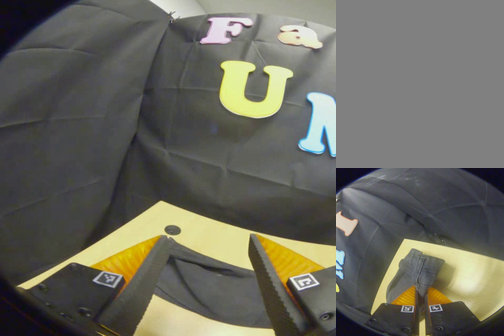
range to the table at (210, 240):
52.1 centimeters
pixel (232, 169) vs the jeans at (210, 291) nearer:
the jeans at (210, 291)
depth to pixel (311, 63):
45.0 centimeters
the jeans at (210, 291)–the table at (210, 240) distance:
23.8 centimeters
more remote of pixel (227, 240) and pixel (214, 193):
pixel (214, 193)
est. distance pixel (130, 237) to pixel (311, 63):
120.9 centimeters
